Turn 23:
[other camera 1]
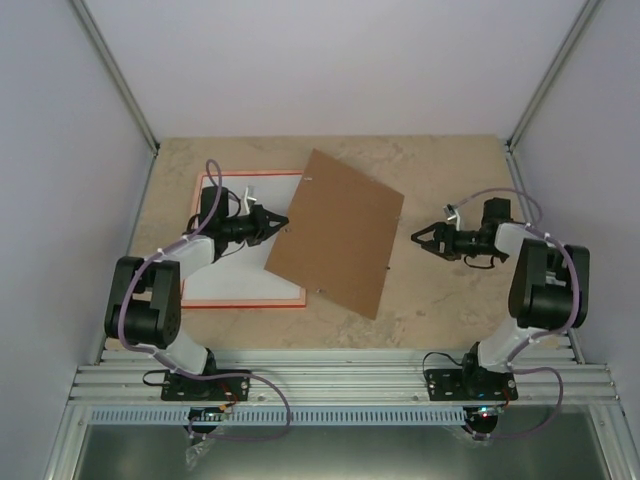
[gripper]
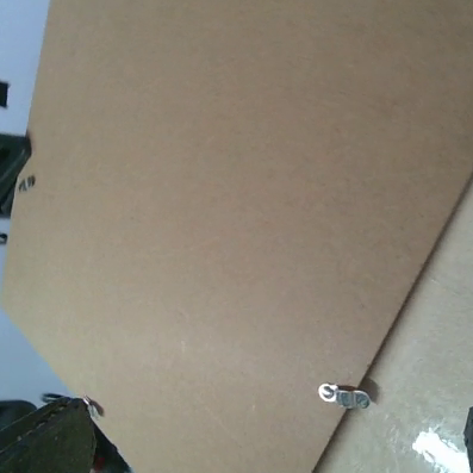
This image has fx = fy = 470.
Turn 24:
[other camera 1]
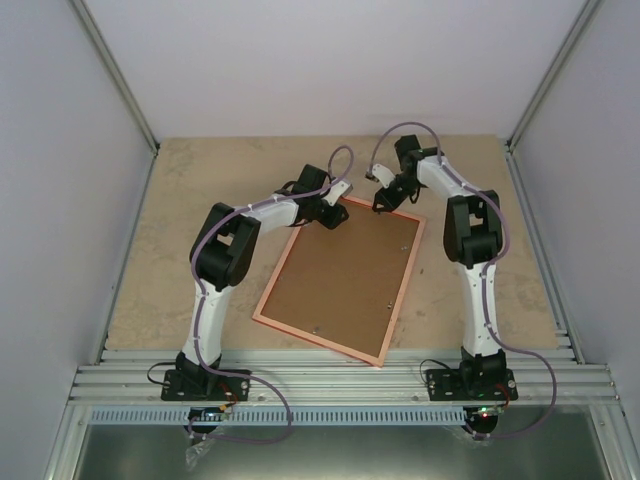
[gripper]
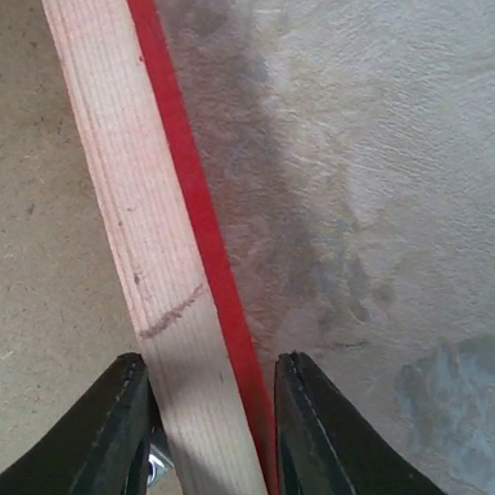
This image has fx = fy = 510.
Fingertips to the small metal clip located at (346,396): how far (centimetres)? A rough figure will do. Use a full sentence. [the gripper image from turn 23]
From the end effector fingertips to the small metal clip located at (346,396) it is 11 centimeters.
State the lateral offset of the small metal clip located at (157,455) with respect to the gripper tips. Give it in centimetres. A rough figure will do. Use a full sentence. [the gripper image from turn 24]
To be in line with the small metal clip located at (157,455), the fingertips should slide 1 centimeter left.
